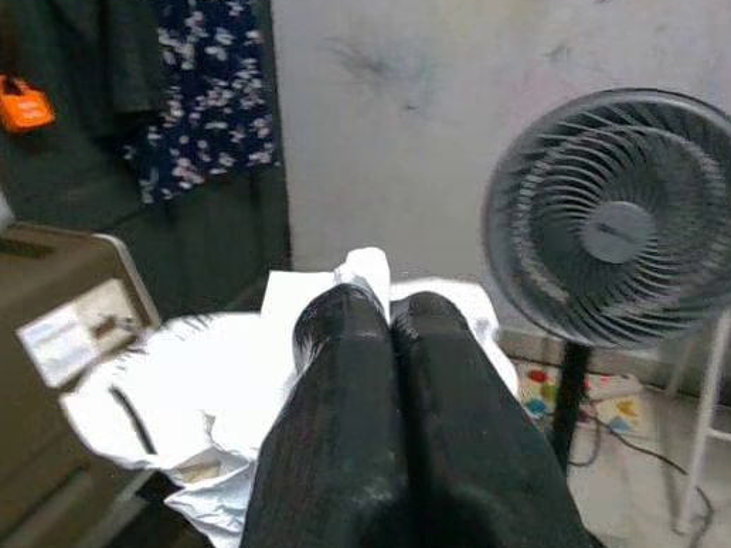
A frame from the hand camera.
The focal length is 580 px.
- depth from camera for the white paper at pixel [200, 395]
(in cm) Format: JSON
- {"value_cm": 11.7}
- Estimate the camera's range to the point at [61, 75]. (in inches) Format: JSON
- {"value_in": 35.0}
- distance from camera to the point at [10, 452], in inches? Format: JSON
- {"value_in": 15.2}
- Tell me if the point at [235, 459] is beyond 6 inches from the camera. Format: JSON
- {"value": false}
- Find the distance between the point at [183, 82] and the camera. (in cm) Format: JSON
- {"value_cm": 106.4}
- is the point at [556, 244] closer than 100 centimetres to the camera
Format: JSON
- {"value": true}
